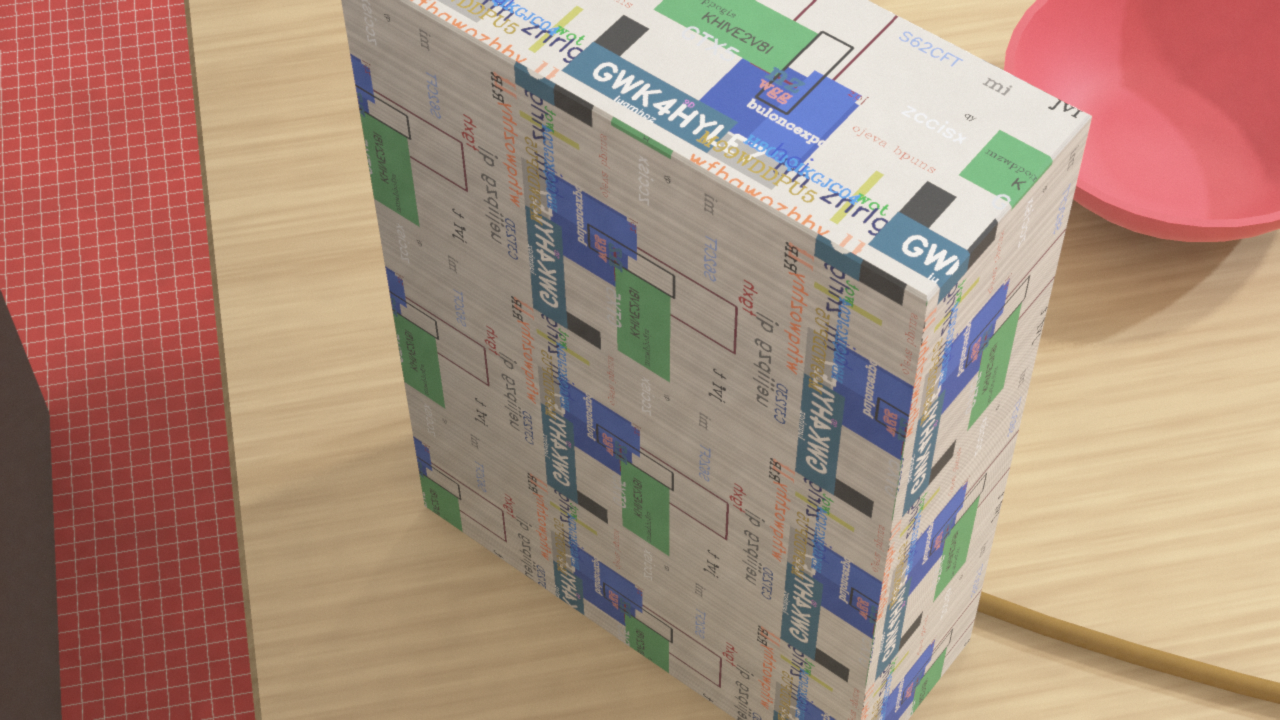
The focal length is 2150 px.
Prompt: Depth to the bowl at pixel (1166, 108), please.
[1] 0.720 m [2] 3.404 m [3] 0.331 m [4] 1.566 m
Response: [1]

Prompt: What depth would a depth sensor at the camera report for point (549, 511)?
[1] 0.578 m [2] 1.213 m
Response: [1]

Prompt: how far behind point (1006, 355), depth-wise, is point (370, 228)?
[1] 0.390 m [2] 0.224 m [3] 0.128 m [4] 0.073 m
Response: [2]

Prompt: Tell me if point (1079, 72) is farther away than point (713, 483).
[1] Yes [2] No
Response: [1]

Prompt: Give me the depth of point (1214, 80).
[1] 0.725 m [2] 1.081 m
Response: [1]

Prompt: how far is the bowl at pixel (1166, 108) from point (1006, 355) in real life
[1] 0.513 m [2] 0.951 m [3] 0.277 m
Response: [3]

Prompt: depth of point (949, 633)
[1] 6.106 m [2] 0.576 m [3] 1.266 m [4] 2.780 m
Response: [2]

